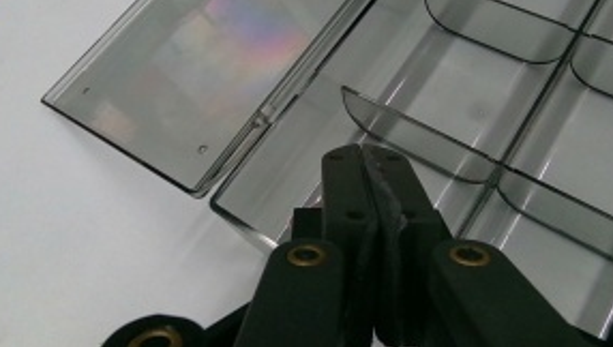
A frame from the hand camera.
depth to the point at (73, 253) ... 0.186 metres
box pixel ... (560, 125)
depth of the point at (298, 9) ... 0.216 metres
